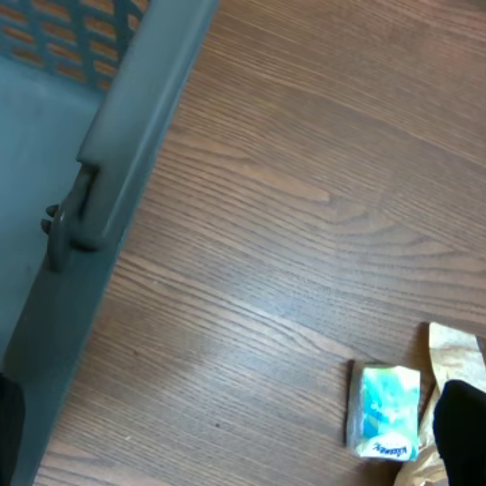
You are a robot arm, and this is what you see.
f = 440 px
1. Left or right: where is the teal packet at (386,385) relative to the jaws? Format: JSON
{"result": "right"}
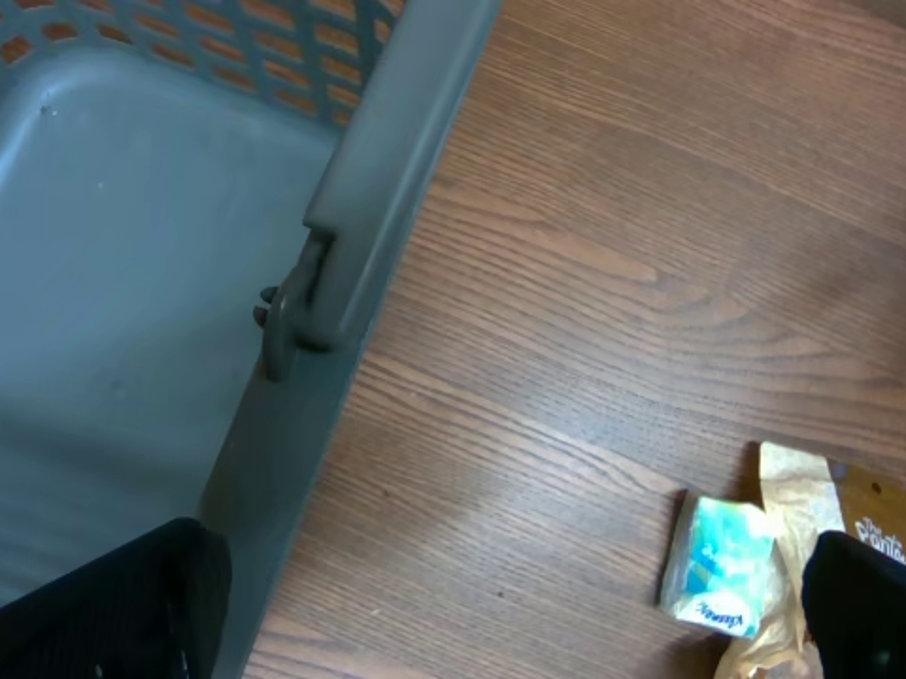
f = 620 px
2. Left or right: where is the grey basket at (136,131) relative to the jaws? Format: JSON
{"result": "left"}
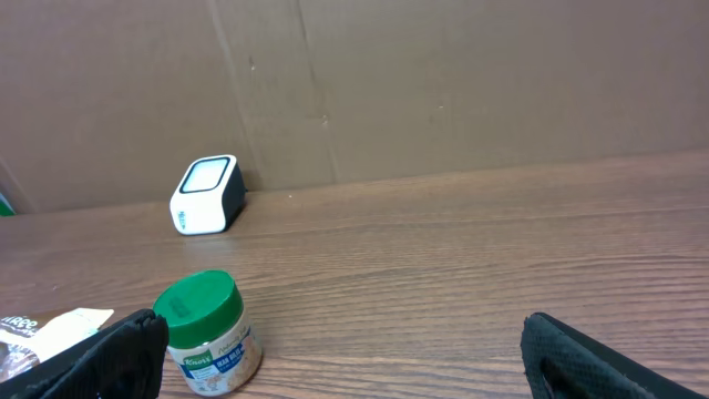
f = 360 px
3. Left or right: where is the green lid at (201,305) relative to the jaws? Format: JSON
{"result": "left"}
